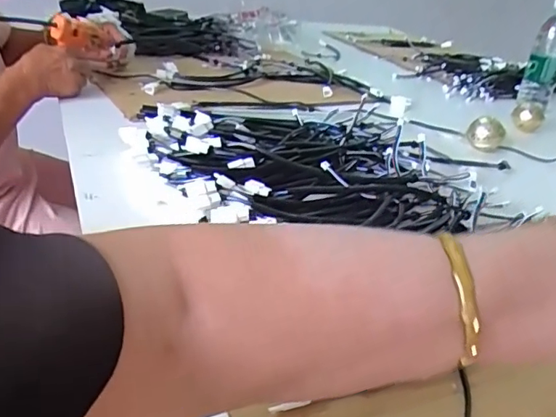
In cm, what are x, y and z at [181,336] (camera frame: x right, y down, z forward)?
(-3.8, 5.1, 20.9)

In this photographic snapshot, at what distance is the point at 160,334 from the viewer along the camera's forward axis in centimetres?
20.6

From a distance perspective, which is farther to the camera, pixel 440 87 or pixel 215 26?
pixel 215 26

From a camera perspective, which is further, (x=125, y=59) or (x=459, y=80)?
(x=459, y=80)

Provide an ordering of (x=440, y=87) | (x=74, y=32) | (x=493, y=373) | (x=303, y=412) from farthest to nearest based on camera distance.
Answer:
1. (x=440, y=87)
2. (x=74, y=32)
3. (x=493, y=373)
4. (x=303, y=412)

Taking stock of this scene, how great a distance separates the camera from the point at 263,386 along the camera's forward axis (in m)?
0.221

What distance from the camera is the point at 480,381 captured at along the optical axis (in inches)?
14.69

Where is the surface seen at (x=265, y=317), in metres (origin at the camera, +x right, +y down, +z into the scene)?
(-0.005, 0.044, 0.211)

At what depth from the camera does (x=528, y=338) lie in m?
0.217

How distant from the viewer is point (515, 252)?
0.707 feet

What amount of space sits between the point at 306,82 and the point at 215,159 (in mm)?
543

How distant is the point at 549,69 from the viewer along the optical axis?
3.662 ft

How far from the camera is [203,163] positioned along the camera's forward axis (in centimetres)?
61.9

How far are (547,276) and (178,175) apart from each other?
0.449m

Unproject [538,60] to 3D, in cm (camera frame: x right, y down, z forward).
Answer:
(56.8, -32.2, 111.1)

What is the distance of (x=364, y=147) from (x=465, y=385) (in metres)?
0.413

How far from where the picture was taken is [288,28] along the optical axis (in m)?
1.533

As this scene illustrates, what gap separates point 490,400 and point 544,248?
0.629 feet

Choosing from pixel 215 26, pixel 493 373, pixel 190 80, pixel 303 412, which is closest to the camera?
pixel 303 412

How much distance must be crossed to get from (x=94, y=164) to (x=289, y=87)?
0.511m

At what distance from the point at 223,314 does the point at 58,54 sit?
31.59 inches

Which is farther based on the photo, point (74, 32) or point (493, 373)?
point (74, 32)

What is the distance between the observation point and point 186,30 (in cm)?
132.7
